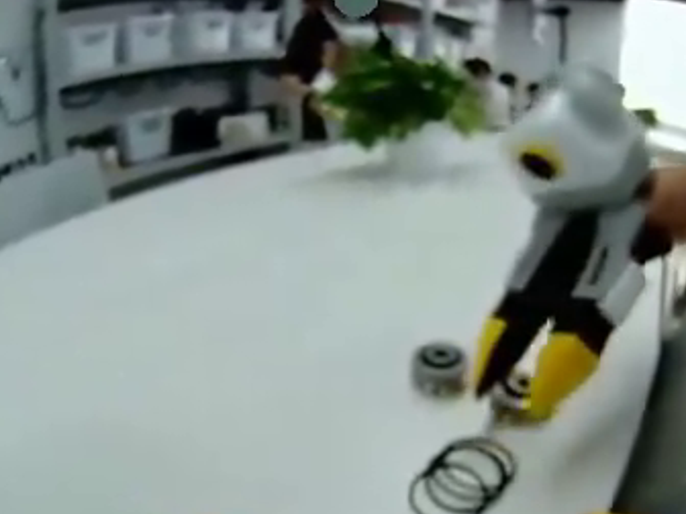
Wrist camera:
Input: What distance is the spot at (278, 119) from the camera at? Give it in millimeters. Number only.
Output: 3087
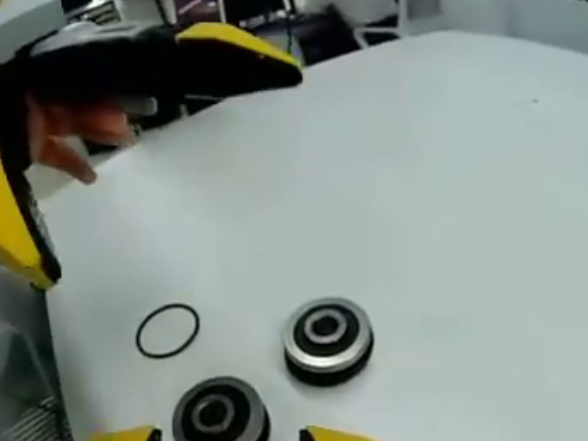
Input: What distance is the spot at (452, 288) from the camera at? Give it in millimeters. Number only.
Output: 192
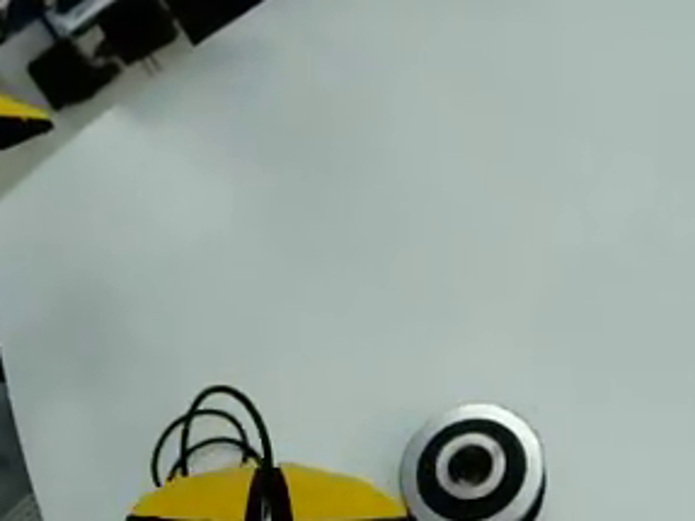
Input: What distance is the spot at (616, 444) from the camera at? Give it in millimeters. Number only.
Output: 140
